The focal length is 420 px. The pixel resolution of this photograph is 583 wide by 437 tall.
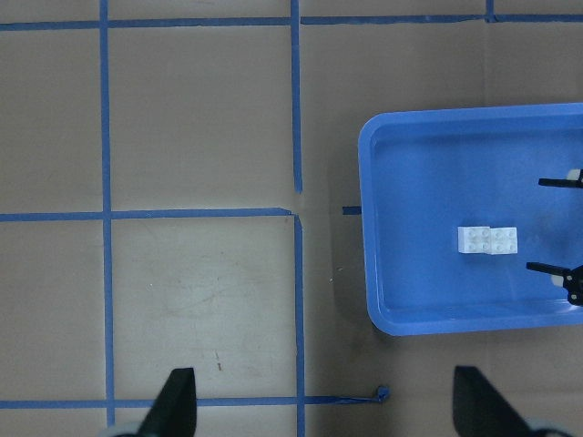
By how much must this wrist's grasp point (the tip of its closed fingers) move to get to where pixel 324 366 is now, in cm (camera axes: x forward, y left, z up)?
(37.3, -2.7, -12.7)

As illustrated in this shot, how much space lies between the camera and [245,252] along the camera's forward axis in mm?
533

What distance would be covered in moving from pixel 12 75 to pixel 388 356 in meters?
0.593

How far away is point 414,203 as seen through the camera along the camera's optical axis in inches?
20.99

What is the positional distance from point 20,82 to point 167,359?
39.6 cm

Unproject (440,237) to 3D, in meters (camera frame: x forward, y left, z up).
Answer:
(0.533, -0.185, -0.021)

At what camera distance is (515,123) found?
0.519 meters

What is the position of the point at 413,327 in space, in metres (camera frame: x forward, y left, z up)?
(0.499, -0.141, -0.127)

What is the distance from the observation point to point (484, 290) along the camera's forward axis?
1.749 ft

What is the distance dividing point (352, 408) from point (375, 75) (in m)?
0.422

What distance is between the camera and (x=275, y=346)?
20.98 inches

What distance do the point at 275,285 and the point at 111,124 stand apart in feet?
0.951

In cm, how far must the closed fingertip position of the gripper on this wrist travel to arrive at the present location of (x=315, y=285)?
37.4

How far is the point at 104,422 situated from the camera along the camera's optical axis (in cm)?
53.2

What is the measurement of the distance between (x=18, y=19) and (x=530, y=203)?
68.8 cm

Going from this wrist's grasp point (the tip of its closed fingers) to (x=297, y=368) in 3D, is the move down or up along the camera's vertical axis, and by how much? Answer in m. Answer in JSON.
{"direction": "down", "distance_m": 0.129}

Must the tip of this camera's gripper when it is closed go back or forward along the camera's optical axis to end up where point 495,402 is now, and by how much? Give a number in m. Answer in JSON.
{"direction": "back", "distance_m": 0.042}

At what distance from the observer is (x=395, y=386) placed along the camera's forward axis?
53.4 centimetres

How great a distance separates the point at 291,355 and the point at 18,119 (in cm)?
45.5

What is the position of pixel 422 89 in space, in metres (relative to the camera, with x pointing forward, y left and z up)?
(0.534, -0.162, 0.165)

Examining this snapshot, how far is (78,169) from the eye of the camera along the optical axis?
0.532m

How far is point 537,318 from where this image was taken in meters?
0.502
